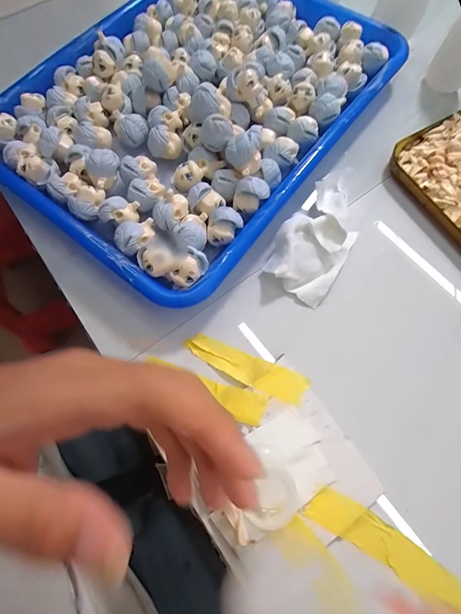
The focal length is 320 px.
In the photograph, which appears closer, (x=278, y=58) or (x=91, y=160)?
(x=91, y=160)

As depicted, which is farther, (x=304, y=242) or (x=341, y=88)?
(x=341, y=88)

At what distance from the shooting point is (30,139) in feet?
0.779

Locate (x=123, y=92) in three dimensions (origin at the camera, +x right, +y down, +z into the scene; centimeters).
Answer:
(-9.0, -18.1, 25.5)

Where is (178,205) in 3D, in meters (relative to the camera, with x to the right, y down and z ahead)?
(-0.037, -0.071, 0.216)

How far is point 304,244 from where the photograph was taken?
0.757 feet

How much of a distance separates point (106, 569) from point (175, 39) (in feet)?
1.212

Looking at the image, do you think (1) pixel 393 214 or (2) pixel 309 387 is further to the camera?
(1) pixel 393 214

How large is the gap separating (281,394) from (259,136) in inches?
7.53

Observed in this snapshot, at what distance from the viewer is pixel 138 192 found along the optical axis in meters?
0.221

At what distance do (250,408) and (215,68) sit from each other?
27.9cm

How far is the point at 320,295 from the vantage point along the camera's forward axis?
22.8cm

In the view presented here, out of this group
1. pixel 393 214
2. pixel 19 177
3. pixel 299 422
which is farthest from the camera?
pixel 393 214

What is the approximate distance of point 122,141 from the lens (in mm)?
251

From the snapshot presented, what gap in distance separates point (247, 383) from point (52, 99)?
0.274 meters

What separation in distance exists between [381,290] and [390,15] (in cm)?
26.1

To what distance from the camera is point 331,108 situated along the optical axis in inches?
9.83

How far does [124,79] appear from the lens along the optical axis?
260 millimetres

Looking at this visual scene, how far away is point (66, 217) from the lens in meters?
0.216

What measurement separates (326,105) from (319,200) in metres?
0.082

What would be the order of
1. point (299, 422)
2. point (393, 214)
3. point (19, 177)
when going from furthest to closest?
point (393, 214) > point (19, 177) > point (299, 422)

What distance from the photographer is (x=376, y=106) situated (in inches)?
11.50

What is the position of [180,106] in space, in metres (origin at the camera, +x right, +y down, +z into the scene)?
(-0.042, -0.167, 0.255)
